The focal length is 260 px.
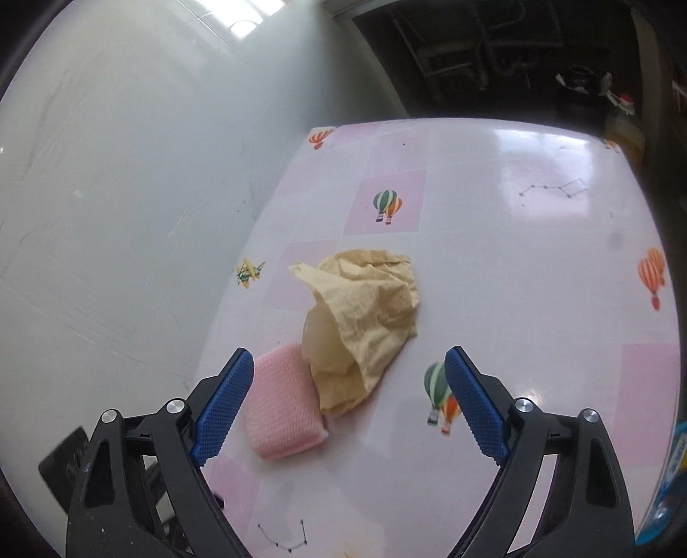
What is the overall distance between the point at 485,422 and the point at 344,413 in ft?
0.544

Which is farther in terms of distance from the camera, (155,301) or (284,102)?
(284,102)

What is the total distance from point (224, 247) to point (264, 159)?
20.4 centimetres

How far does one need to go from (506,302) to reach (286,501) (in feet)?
0.904

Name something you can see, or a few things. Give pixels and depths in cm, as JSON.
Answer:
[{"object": "pink patterned tabletop", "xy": [536, 300], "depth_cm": 17.1}]

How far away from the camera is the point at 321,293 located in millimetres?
176

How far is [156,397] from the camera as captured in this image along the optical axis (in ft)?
1.088

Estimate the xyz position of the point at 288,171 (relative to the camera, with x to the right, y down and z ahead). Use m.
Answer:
(-0.123, -0.221, 0.483)

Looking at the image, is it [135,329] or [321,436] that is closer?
[321,436]

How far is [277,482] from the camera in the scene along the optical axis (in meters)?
0.204

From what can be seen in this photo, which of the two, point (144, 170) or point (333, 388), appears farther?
point (144, 170)

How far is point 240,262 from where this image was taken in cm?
41.3

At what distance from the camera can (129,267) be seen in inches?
11.80

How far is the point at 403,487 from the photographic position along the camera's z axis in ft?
0.510

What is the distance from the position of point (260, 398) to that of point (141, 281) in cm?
28.1

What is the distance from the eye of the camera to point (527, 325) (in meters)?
0.168

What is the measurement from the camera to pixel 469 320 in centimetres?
19.6

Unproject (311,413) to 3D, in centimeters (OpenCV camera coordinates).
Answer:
(-3.3, 11.0, 20.1)
